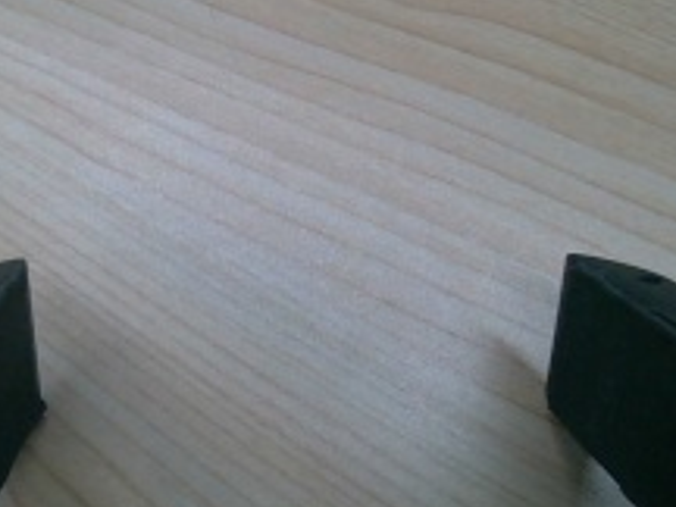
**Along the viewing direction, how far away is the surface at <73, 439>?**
0.096 m

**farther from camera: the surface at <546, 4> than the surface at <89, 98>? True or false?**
true

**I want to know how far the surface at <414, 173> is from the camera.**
0.127 m

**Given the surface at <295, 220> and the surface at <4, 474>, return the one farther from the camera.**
the surface at <295, 220>

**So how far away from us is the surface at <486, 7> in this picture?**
0.150 m

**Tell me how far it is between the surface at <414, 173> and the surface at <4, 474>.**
0.084 m

